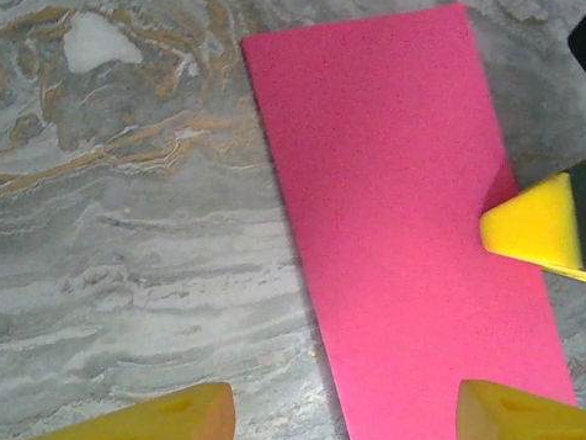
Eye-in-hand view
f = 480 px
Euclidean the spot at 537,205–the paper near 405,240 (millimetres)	51
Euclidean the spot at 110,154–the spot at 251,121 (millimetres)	49
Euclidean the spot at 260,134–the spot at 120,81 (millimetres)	49
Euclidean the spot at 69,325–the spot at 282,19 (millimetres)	128
